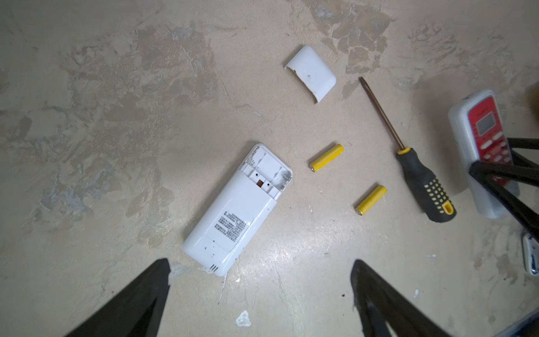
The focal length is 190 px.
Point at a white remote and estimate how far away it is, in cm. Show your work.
Position in the image: (237, 210)
Endpoints: (218, 195), (260, 226)
Size in pixels = √((260 − 218)² + (226 − 195)²) = 52 px
Real size ≈ 5.4 cm
Distance = focal length × real size / size in pixels = 190 × 5.4 / 52 = 19.7 cm
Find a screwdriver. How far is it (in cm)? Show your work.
Position in the image: (422, 180)
Endpoints: (358, 78), (446, 221)
Size in pixels = √((446 − 358)² + (221 − 78)²) = 168 px
Real size ≈ 19.1 cm
Distance = focal length × real size / size in pixels = 190 × 19.1 / 168 = 21.6 cm
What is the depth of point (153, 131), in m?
0.19
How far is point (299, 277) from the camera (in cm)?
22.0
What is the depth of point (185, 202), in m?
0.20
